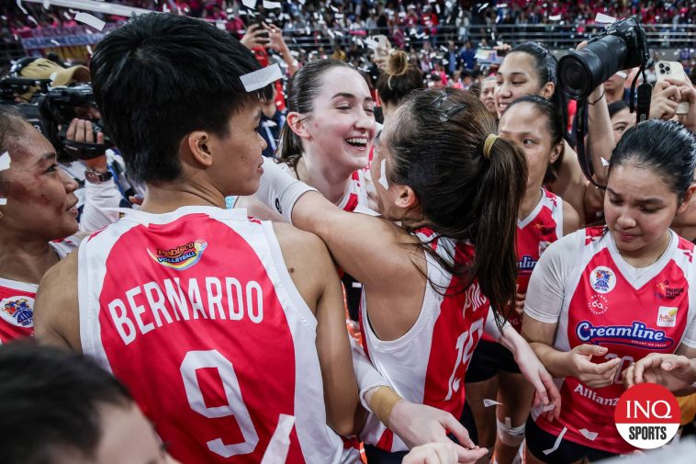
Prompt: what is distance between the white and red jersey at <430, 343> and the black camera at <602, 58>
Answer in cm.
Response: 76

Prompt: Next: the white and red jersey at <430, 343> or the black camera at <602, 58>, which is closer to the camera?
Response: white and red jersey

